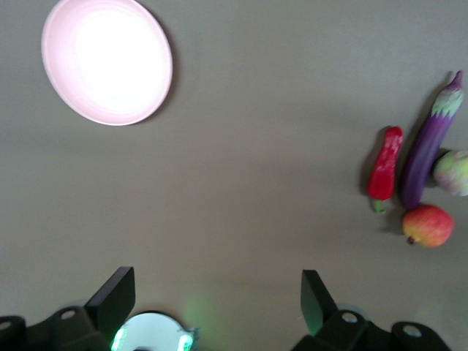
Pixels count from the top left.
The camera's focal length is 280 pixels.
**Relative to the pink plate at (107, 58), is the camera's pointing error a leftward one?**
no

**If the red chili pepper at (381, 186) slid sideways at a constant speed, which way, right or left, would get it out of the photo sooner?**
right

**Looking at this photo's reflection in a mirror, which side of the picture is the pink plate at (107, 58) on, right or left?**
right

